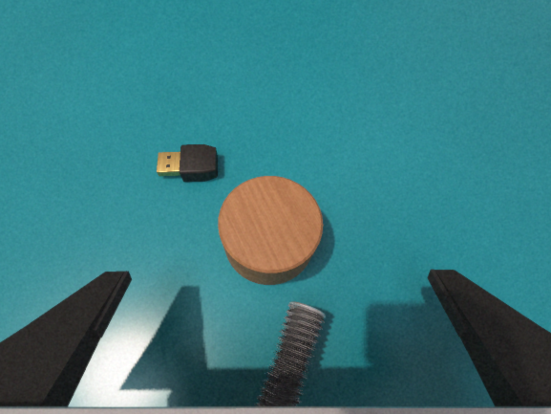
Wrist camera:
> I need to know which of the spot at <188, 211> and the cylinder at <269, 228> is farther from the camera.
The spot at <188, 211> is farther.
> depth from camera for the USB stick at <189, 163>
It's 15.4 centimeters away.
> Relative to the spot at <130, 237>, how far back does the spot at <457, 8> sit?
8.9 centimeters, approximately.
